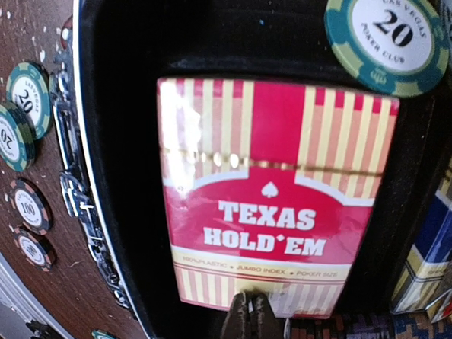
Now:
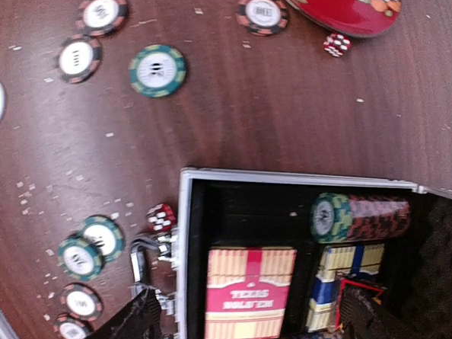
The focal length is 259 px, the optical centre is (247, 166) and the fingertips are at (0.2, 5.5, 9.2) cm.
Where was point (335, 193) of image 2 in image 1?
out of view
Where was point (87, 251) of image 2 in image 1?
[8, 122]
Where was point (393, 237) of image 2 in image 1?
out of view
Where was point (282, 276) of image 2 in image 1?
[357, 178]
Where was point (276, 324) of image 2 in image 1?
[329, 293]
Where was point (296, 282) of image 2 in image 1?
[387, 199]
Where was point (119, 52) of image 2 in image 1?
out of view
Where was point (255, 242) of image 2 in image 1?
[283, 68]
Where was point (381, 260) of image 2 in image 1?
out of view
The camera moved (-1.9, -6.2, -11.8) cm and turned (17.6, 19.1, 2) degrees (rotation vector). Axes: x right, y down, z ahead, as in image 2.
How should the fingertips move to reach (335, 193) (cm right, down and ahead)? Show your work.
In image 1: out of view, so can't triangulate
Depth by eye ≈ 19.1 cm
Right of the camera ≈ 6.8 cm
Down from the camera ≈ 2.1 cm
Offset = (right, down, depth) − fingertips = (6.8, 2.1, 19.1) − (0.2, 5.5, 9.2) = (6.6, -3.4, 9.9) cm
Is that point where the fingertips would close? no
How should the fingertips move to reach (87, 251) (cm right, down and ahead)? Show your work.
In image 1: (8, 122)
Lens distortion: too large to triangulate
Depth by eye ≈ 16.6 cm
Right of the camera ≈ -12.4 cm
Down from the camera ≈ 6.6 cm
Offset = (right, down, depth) − fingertips = (-12.4, 6.6, 16.6) − (0.2, 5.5, 9.2) = (-12.6, 1.1, 7.4) cm
Is that point where the fingertips would close? no
